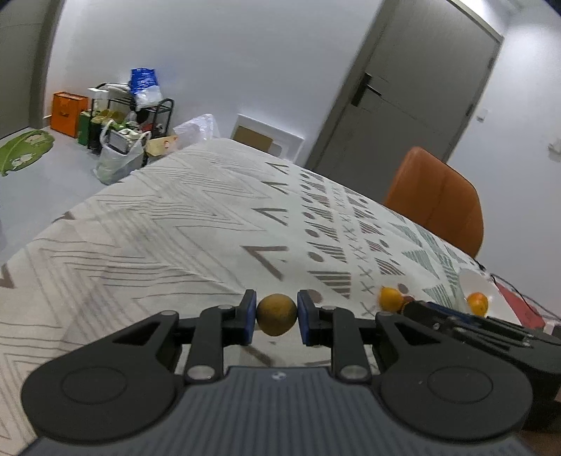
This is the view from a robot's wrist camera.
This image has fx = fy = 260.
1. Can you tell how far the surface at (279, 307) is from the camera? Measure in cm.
12.7 centimetres from the camera.
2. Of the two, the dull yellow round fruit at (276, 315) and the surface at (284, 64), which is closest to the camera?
The dull yellow round fruit at (276, 315) is closest.
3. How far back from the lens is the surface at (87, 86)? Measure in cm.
146.4 centimetres, roughly.
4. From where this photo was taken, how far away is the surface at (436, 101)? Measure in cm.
134.0 centimetres.
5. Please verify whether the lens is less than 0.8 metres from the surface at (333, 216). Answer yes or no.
yes
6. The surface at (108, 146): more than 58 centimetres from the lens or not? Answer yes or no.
yes
